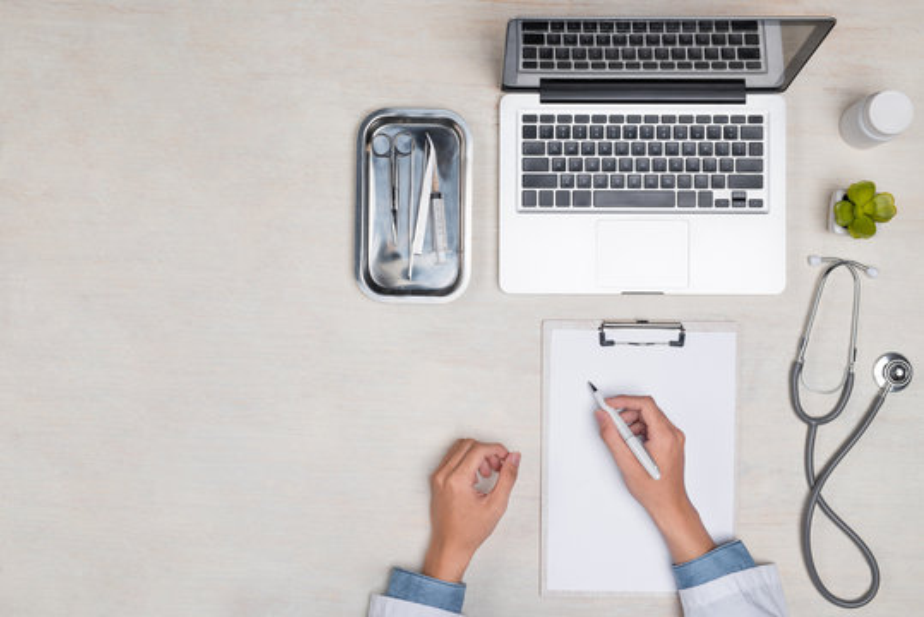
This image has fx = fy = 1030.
- Can I get the width of the laptop at (647, 151)?
- Somewhere near 0.354 metres.
- I'm about to grab the stainless steel tray at (408, 180). How wide is it?
- Approximately 0.128 metres.
- Determine whether the clipboard at (590, 472) is wider than 0.4 metres. True or false?
- false
- Could you tell me how long the laptop keyboard at (643, 161) is in the real world?
- About 0.273 metres.
- Camera distance of the laptop keyboard at (643, 161)?
- Estimated at 1.141 metres.
